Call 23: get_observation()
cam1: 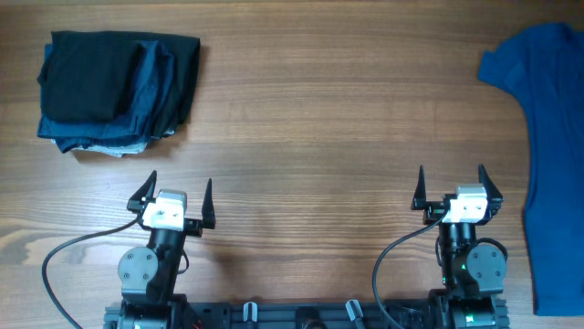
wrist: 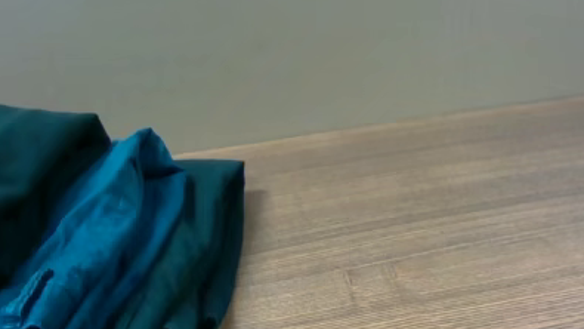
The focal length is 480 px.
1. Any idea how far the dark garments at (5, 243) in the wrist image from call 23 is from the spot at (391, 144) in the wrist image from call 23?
It comes to 16.4 inches.
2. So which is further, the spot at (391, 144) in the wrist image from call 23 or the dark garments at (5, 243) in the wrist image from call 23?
The spot at (391, 144) in the wrist image from call 23, it's more distant.
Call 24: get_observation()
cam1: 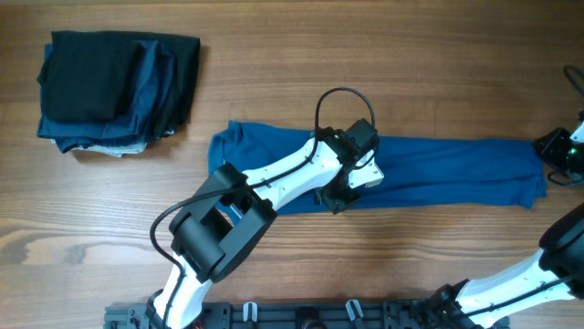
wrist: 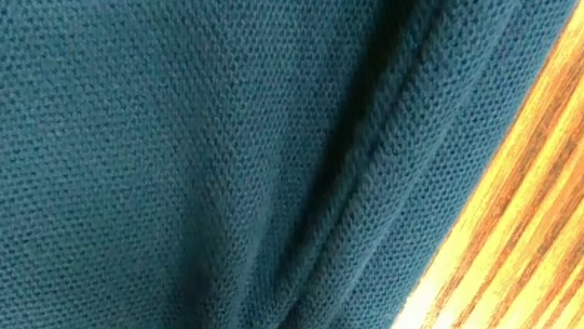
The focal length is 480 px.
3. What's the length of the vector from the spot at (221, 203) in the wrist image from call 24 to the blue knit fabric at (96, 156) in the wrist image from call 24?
Somewhere around 0.9 inches.
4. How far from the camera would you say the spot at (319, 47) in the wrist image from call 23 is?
Roughly 22.7 inches from the viewpoint.
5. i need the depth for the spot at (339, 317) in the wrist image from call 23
13.1 inches, roughly.
